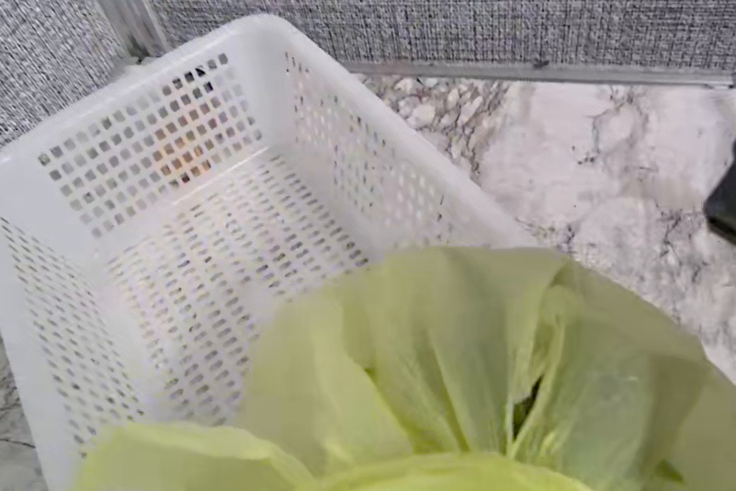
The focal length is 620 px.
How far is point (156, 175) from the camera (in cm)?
50.4
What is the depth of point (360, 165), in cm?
44.0
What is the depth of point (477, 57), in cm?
63.9
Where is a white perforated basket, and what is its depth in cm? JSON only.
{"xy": [234, 176], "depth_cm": 52.9}
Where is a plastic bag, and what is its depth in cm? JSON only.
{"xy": [486, 414], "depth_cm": 16.8}
